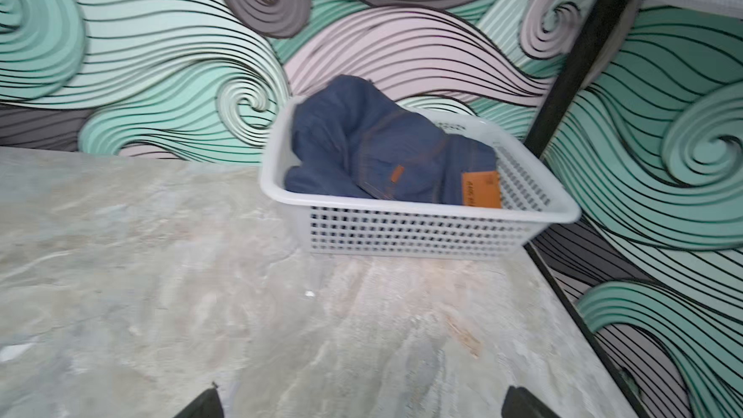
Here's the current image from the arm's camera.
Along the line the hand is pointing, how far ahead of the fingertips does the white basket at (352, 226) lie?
About 0.219 m, forward only.
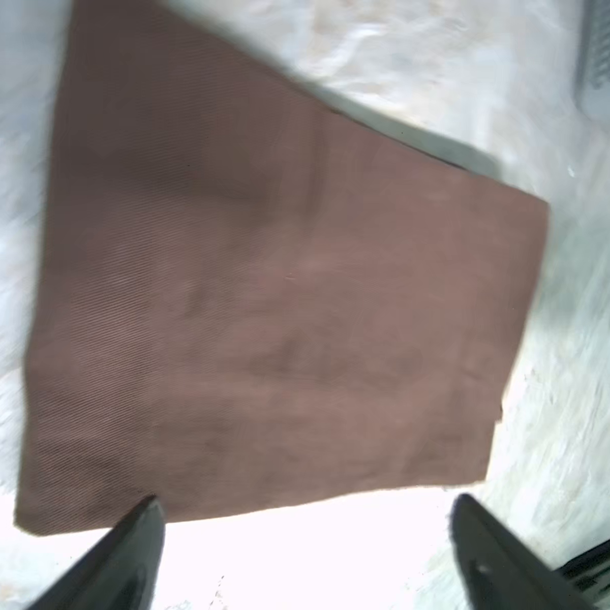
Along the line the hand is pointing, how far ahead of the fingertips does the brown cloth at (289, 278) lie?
About 0.132 m, forward only.
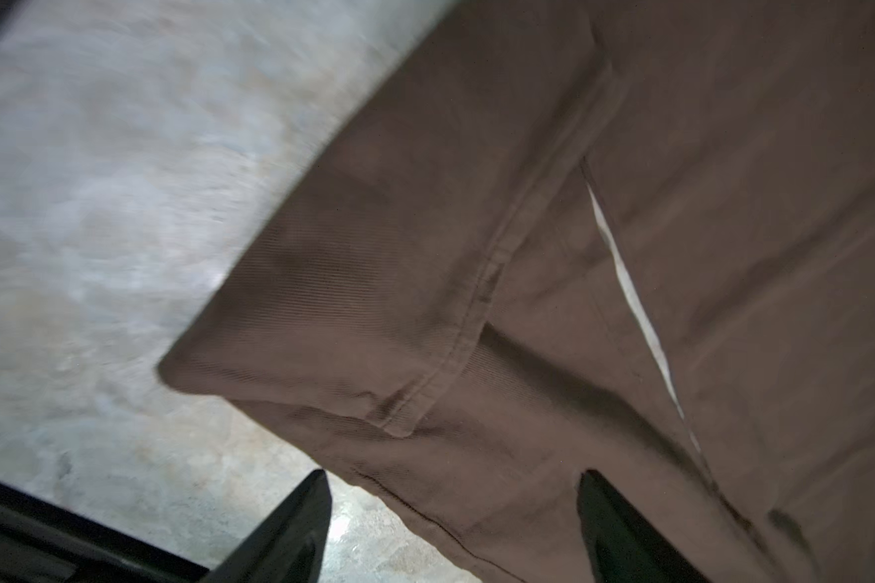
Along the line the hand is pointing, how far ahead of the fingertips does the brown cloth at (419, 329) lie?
About 0.092 m, forward only.
